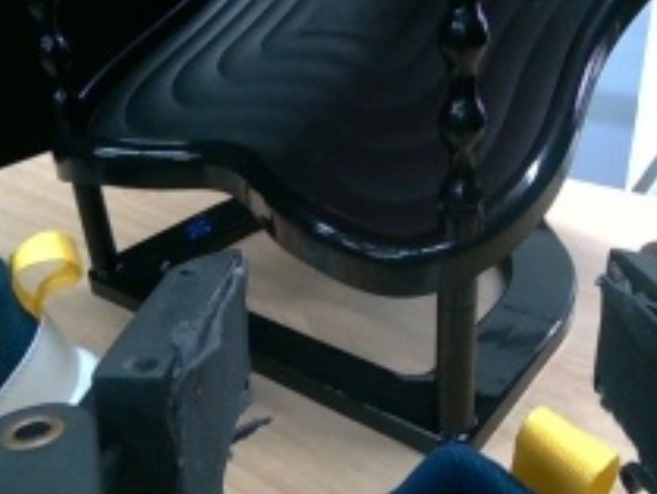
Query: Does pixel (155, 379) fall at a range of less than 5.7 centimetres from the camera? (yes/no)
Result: No
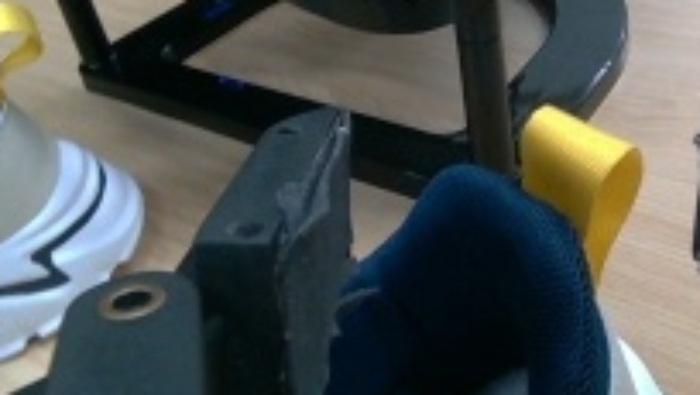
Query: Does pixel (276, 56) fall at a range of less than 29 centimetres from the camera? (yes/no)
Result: No
